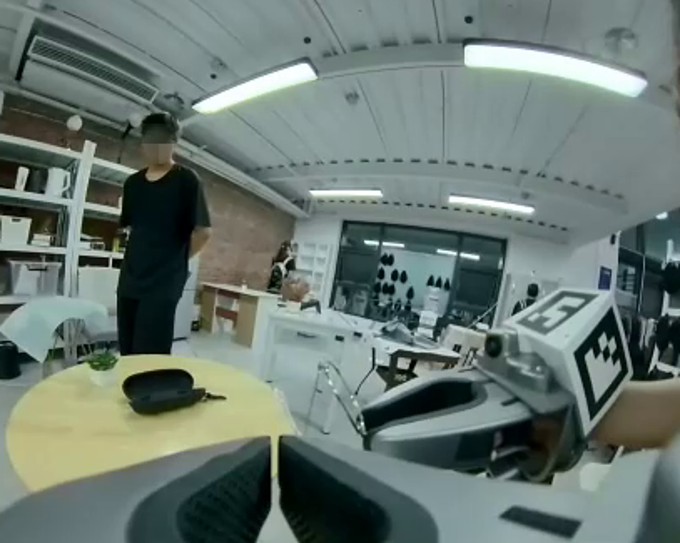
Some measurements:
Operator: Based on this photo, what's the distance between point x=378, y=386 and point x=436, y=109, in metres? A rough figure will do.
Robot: 2.89 m.
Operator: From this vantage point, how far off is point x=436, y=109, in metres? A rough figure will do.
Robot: 2.37 m.
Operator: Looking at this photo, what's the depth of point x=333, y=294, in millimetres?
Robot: 5618 mm.
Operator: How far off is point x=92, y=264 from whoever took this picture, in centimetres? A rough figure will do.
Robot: 180 cm.
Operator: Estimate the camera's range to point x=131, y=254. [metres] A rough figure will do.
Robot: 1.01 m.
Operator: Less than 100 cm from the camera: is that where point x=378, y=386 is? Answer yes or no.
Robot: No.
